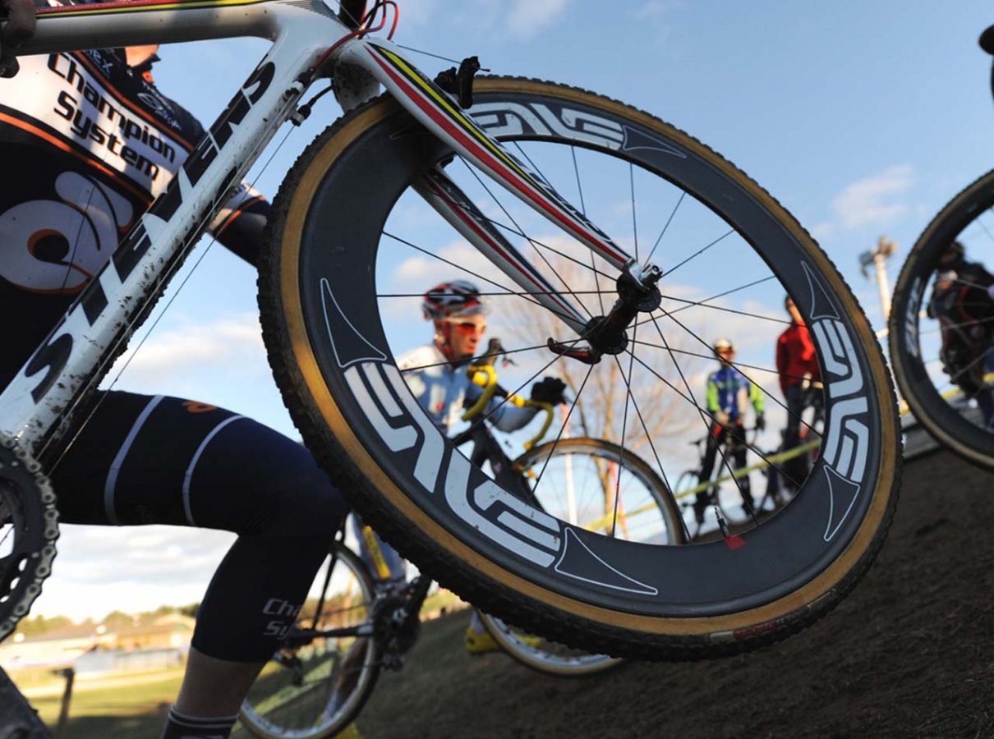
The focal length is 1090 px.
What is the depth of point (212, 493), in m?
1.217
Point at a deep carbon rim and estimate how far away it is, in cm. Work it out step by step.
Pixel: (635, 586)
Edge pixels: (287, 243), (879, 526)
Size in the image = √((879 - 287)² + (526 - 243)²) = 656 px
Physical size ≈ 70.5 cm
Distance = focal length · physical size / size in the image = 1090 · 70.5 / 656 = 117.1 cm
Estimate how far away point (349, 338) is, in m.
1.134
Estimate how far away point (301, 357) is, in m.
1.085
